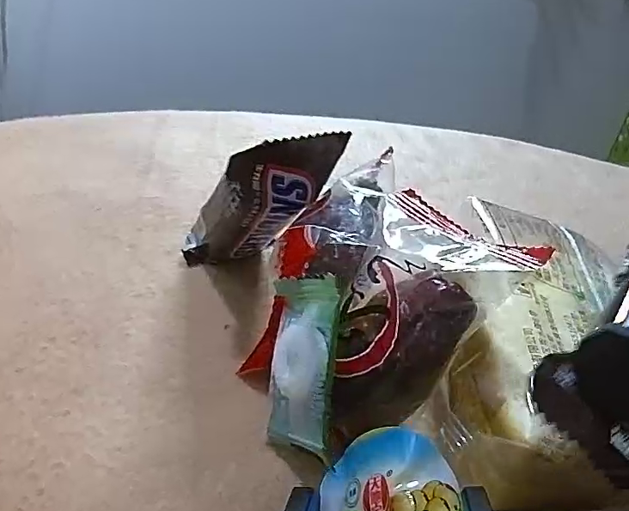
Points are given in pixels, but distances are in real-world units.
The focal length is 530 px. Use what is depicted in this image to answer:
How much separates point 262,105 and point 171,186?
539mm

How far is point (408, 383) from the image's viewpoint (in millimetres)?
128

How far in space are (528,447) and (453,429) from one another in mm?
23

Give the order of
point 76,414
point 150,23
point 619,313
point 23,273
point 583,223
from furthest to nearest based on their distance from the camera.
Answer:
point 150,23 > point 583,223 > point 23,273 > point 76,414 > point 619,313

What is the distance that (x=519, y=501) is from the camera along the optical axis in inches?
4.75

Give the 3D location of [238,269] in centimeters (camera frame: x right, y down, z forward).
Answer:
(-2.9, 0.5, 20.2)

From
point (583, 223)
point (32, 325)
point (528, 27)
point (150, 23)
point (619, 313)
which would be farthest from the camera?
point (528, 27)

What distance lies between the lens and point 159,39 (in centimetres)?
66.3

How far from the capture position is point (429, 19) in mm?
725

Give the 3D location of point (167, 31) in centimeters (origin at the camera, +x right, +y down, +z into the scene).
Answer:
(-20.3, -31.1, 65.8)

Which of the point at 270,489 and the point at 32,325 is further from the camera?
the point at 32,325

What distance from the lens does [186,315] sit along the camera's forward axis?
176mm

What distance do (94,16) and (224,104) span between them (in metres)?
0.234

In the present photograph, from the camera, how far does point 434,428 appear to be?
0.139m

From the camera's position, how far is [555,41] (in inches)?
30.71

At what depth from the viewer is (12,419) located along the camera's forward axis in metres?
0.130

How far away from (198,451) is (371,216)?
79 millimetres

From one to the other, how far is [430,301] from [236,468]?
6.6cm

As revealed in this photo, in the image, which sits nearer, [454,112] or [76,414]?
[76,414]

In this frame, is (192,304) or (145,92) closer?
(192,304)

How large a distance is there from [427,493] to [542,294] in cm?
7.5

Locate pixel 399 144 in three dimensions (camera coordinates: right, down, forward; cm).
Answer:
(5.4, -7.4, 33.8)

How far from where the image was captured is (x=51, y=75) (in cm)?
64.6
